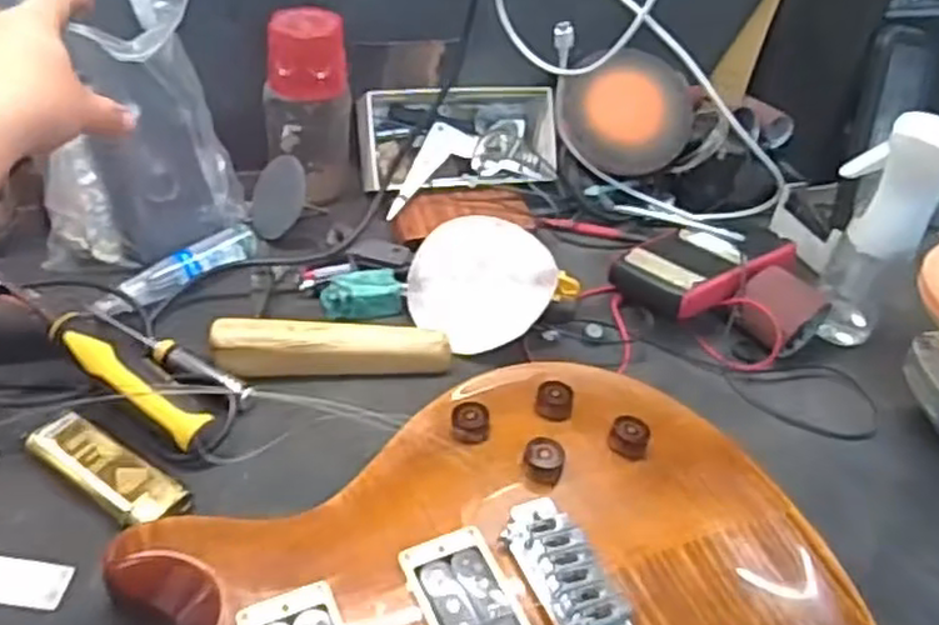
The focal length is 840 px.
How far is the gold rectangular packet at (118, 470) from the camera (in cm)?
51.4
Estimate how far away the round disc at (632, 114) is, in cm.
78.8
